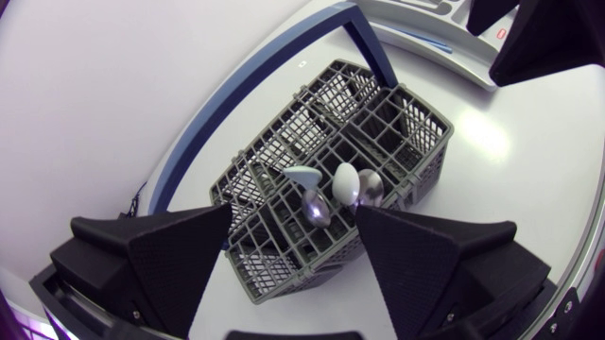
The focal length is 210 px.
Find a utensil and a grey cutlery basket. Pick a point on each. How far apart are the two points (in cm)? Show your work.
Utensil: pixel (345, 183), depth ~ 12.8 cm
Grey cutlery basket: pixel (355, 122), depth ~ 16.8 cm
Offset in the image plane ~ 4.8 cm
Depth offset = 16.8 - 12.8 = 4.0 cm
Straight-line distance = sqrt(offset in the image plane**2 + depth offset**2) = sqrt(4.8**2 + 4.0**2) = 6.2 cm
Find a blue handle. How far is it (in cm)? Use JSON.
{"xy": [341, 14], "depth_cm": 10.1}
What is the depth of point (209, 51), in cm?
57.2
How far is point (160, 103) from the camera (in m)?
0.587
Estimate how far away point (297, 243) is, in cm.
15.5
